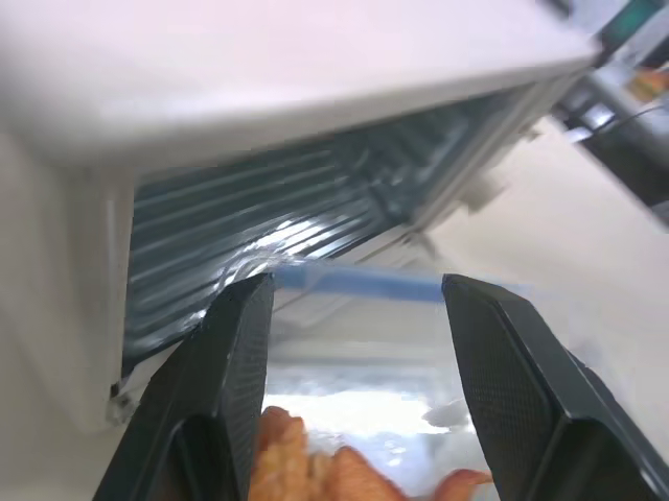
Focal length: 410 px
What depth would a depth sensor at the camera report for point [504, 480]?
Answer:
0.070 m
Tell me the distance from the camera to point [620, 88].
Answer:
0.805 m
how much behind point [262, 115] is point [304, 484]
Answer:
0.114 m
By what amount is point [450, 138] deeper than point [414, 96]?
Answer:
0.177 m
Depth of point [48, 242] from the viewer?
Answer:
0.083 m
